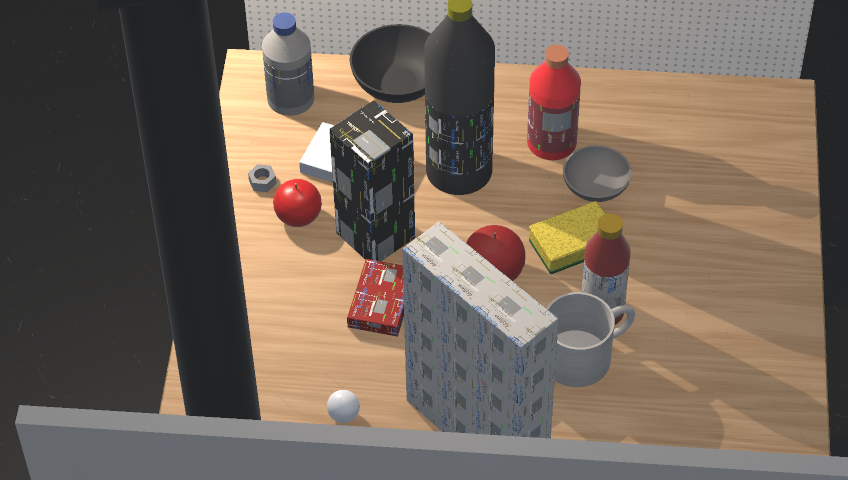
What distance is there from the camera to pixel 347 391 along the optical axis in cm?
260.5

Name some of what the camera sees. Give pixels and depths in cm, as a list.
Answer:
- sponge (565,236): 275.6 cm
- nut (262,173): 285.8 cm

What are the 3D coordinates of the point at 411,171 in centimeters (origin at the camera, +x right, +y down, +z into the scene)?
(-1.5, -8.5, 268.6)

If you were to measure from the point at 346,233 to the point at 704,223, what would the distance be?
46.4cm

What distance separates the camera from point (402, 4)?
3189 mm

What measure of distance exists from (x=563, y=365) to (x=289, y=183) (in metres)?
0.440

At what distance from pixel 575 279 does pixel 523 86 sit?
336 mm

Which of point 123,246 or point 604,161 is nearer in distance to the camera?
point 604,161

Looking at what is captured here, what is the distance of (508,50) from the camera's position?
3.248m

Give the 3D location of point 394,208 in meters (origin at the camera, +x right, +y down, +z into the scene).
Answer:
(-0.037, -0.039, 2.713)

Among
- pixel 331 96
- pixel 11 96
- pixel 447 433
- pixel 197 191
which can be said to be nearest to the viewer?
pixel 447 433

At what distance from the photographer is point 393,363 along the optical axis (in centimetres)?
267.4

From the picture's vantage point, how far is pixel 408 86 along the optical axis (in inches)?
116.31

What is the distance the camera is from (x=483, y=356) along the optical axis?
2.402 metres

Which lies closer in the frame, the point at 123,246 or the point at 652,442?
the point at 652,442

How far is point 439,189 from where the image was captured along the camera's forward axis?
284.4 cm

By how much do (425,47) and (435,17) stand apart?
1.743ft

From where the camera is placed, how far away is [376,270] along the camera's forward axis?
8.980 feet
